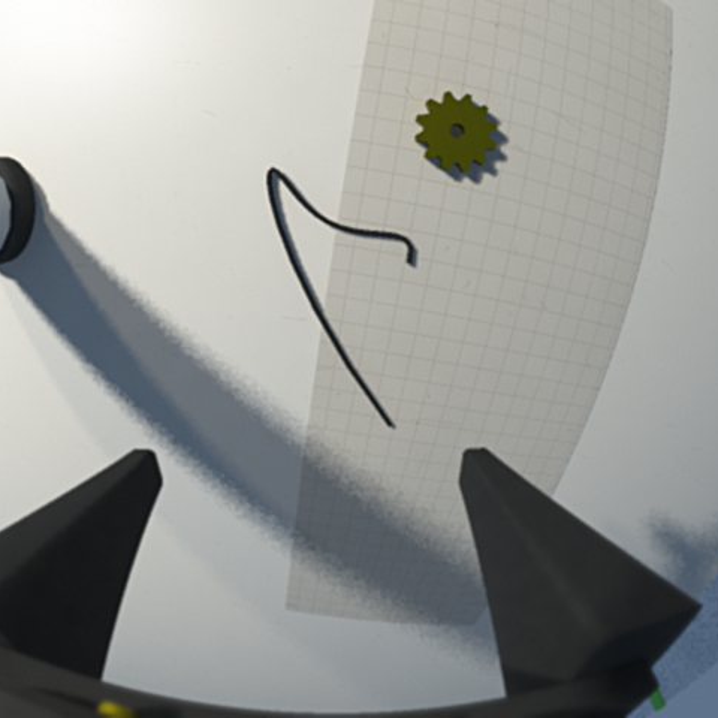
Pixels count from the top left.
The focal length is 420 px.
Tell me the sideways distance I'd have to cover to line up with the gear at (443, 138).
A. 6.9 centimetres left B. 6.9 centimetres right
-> B
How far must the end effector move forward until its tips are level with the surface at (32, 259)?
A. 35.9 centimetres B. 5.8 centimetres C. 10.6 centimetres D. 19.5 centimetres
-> D
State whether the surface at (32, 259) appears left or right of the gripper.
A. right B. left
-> B
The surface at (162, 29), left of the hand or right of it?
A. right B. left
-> B
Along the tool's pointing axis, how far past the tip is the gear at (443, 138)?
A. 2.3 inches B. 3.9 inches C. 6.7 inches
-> C
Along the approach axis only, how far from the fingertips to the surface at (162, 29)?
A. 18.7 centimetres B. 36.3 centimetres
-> A
